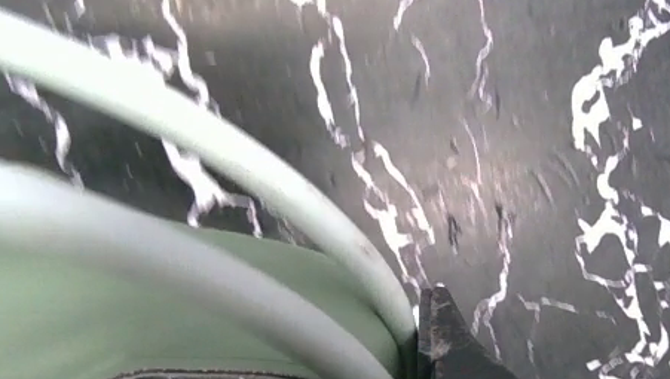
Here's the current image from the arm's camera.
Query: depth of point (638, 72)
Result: 24.5 centimeters.
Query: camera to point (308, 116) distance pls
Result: 23.7 centimeters.
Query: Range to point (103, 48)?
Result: 22.6 centimeters.
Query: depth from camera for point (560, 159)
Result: 25.0 centimeters.
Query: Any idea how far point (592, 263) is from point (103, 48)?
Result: 20.3 centimeters.
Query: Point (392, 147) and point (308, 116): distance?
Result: 3.3 centimeters.
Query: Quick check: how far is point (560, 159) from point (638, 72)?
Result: 4.7 centimeters.
